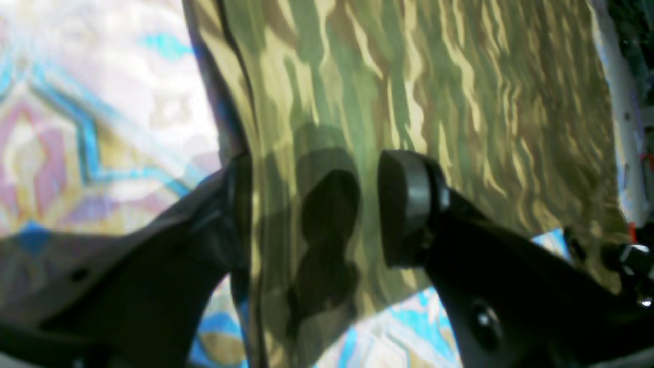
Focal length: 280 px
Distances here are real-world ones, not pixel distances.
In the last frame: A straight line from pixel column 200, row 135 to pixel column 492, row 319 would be 0.106 m long.
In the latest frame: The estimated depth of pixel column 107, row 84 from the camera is 0.092 m.
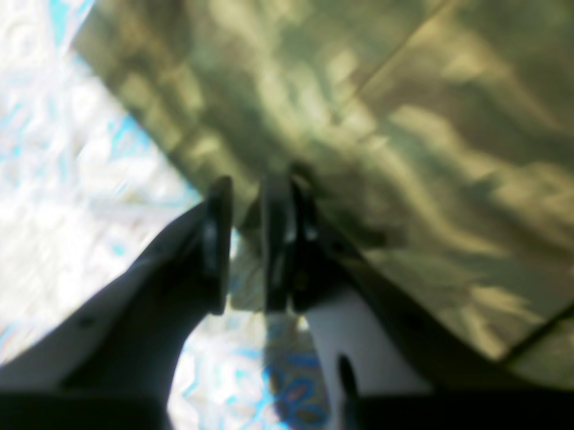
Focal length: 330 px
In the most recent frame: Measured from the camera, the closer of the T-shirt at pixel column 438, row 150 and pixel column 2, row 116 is the T-shirt at pixel column 438, row 150.
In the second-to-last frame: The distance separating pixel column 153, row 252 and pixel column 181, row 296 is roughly 0.017 m.
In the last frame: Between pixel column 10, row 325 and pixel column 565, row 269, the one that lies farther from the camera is pixel column 10, row 325.
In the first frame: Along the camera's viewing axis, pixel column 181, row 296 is 0.073 m out.
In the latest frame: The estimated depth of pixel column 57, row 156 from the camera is 0.198 m.
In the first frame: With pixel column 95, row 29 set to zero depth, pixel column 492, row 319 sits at -0.025 m.
